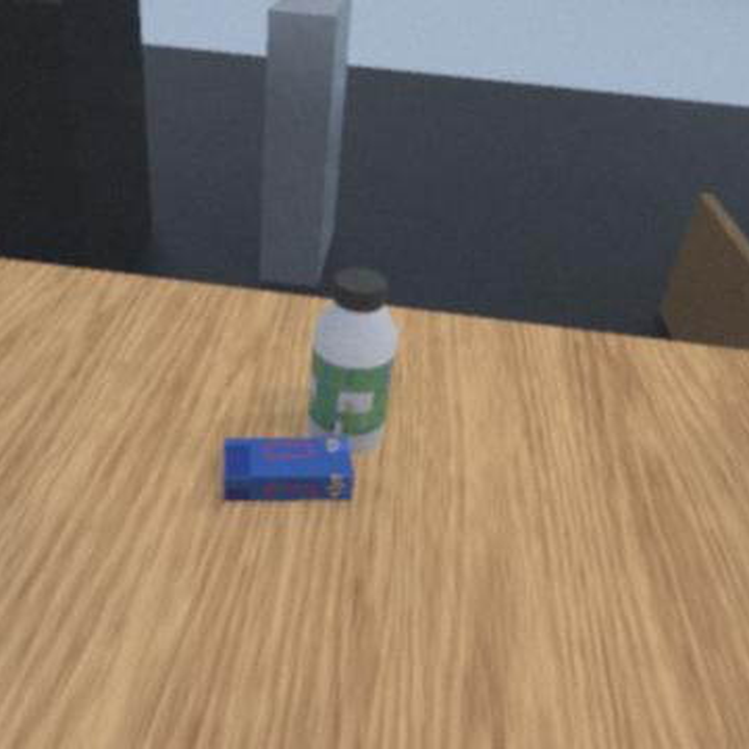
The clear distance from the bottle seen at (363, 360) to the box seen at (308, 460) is 0.6 centimeters.
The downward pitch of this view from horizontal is 33 deg.
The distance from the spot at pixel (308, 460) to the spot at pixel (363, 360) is 6.5 centimeters.
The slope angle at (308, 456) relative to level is 0 deg.
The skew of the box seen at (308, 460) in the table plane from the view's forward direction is 78 deg.
